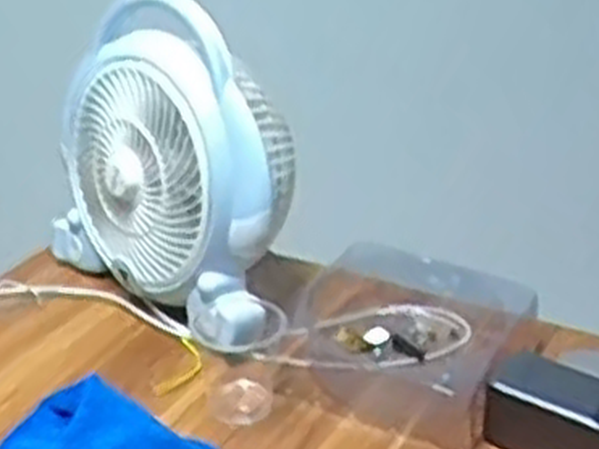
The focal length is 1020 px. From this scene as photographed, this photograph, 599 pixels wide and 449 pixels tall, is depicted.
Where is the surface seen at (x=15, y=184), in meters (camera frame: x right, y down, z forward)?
(-0.603, -0.084, 2.120)

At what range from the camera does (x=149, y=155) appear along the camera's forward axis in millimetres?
836

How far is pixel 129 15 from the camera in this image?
92.5cm

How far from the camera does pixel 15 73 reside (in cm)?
186.9

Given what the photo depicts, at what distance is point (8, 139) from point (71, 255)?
3.878 ft

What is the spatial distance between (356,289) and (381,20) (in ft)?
0.936

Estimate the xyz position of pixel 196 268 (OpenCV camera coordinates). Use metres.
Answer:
(-0.085, 0.036, 0.831)

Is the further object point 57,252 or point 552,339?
point 57,252

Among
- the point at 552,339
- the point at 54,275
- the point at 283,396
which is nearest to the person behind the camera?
the point at 283,396

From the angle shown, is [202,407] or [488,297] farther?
[488,297]

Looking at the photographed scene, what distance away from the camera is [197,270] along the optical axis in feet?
2.727

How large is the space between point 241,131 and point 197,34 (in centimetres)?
9.0

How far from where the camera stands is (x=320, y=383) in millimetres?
777

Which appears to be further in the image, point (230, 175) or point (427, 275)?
point (427, 275)

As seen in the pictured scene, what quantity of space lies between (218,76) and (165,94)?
0.052 m

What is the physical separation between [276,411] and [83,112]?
0.331 metres

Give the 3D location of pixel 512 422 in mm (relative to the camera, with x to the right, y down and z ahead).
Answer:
(145, 135, 709)

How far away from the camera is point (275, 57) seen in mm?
1310

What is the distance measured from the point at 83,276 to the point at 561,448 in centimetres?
46.6

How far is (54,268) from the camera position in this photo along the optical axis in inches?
38.38

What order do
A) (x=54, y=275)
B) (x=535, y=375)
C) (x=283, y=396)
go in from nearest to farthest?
1. (x=535, y=375)
2. (x=283, y=396)
3. (x=54, y=275)

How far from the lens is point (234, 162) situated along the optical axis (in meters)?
0.786

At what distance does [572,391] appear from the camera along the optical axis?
677 millimetres
